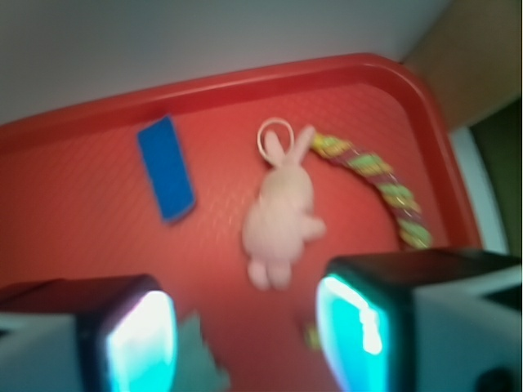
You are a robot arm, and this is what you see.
If I'm facing the camera, should I look to my left or right of the pink plush bunny to find the blue sponge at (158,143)? Answer: Right
If a bug swapped left and right in a detector, which object would it wrongly call the left one, the blue sponge or the pink plush bunny? Answer: The pink plush bunny
Would you need to add to the red tray at (80,216)'s x-coordinate to reach the centre's x? Answer: Yes
